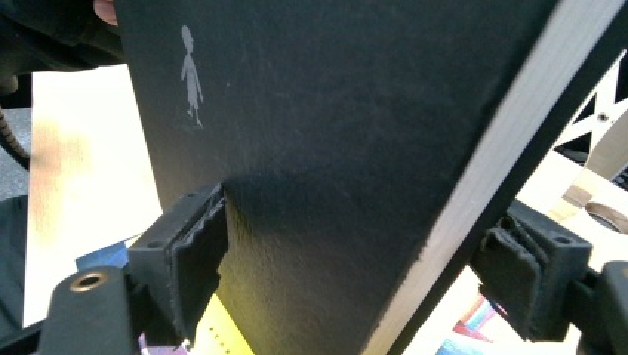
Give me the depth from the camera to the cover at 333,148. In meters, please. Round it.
0.05 m
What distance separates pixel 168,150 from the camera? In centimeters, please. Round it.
14 cm
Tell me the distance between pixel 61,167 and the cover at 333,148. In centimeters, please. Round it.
33 cm
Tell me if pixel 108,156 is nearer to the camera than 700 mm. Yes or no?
yes
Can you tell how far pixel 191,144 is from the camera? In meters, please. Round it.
0.11 m
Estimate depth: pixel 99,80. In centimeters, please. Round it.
42 cm
